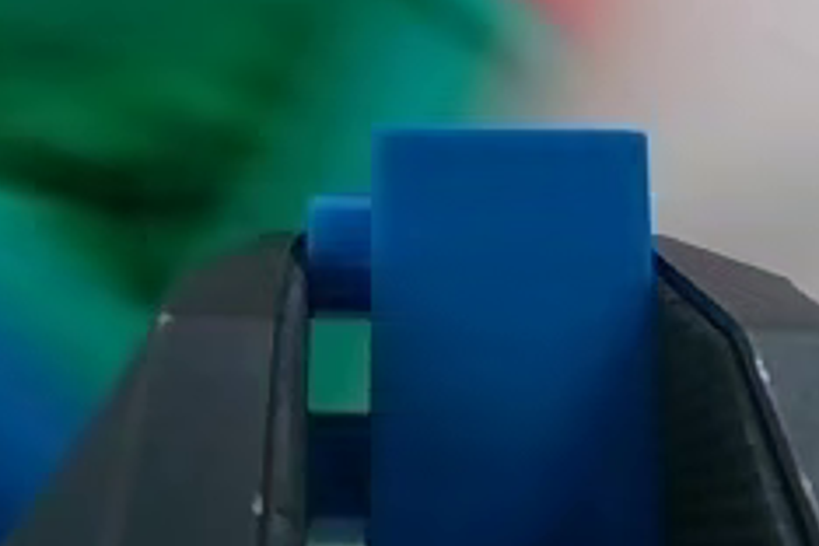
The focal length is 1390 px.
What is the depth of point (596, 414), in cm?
8.5
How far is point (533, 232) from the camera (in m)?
0.088
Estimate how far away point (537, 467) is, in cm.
8.5
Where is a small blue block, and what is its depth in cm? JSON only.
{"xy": [516, 365], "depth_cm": 8.6}
